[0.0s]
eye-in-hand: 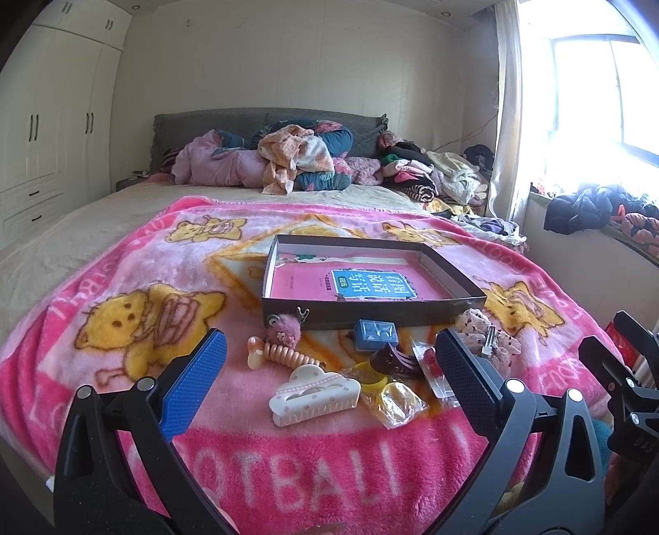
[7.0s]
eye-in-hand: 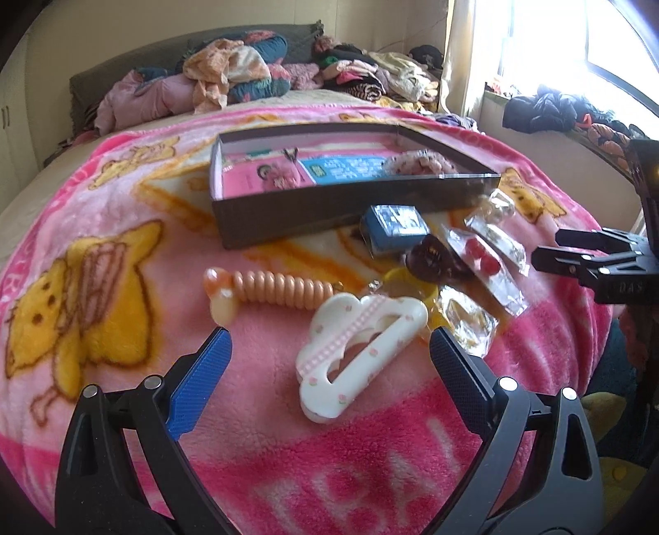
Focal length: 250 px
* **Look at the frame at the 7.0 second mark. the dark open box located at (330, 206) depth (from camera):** 0.179 m.
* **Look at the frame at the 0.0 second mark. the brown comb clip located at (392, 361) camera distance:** 0.216 m.
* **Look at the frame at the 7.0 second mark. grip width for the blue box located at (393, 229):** 0.049 m.
